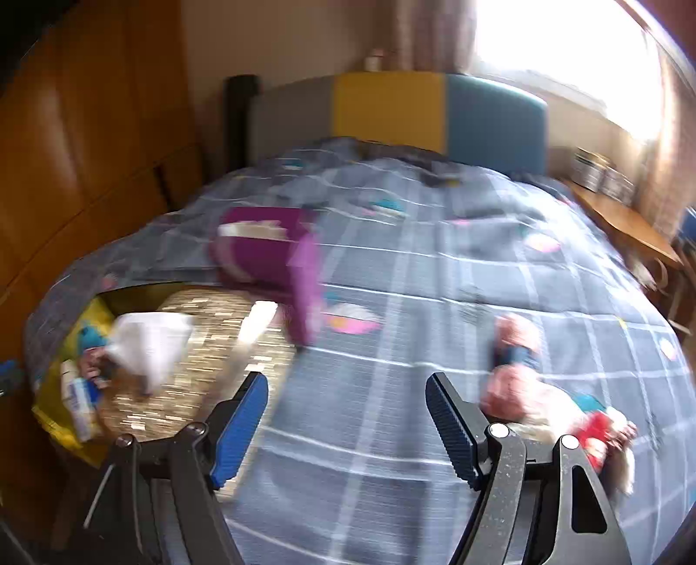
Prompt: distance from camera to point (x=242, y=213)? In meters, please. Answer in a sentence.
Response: Point (x=242, y=213) lies at roughly 0.246 metres from the camera.

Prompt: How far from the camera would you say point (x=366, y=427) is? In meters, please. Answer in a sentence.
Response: From the viewpoint of this photo, point (x=366, y=427) is 0.234 metres away.

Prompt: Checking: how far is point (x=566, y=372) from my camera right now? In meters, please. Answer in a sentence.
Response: The distance between the lens and point (x=566, y=372) is 0.242 metres.

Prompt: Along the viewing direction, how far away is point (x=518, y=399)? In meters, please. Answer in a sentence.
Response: Point (x=518, y=399) appears at a camera distance of 0.201 metres.

